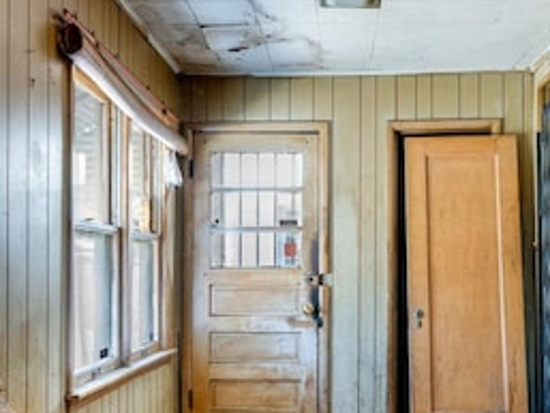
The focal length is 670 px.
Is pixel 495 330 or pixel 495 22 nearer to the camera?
pixel 495 22

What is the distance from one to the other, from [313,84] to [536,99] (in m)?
1.48

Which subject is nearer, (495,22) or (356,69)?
(495,22)

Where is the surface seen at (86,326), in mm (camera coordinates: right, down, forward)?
(-808, 531, 3041)

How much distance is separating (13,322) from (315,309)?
2.50 metres

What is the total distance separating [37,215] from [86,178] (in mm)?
616

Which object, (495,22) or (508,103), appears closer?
(495,22)

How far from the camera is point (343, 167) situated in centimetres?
450

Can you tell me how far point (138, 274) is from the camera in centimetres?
384

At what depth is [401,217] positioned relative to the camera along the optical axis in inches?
187

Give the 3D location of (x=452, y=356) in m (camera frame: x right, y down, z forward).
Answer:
(1.14, 0.95, 4.11)

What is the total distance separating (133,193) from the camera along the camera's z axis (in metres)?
3.69

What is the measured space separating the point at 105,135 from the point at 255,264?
166cm

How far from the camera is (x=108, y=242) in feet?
10.9

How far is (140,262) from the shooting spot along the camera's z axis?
392 cm

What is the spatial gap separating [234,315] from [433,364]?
53.5 inches

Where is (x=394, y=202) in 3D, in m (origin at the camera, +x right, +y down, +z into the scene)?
(0.82, -0.02, 4.45)

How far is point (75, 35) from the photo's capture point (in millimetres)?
2669

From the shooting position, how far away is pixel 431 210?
426cm

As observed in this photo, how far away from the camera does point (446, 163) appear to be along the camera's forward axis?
4279mm

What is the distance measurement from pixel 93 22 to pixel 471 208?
98.1 inches
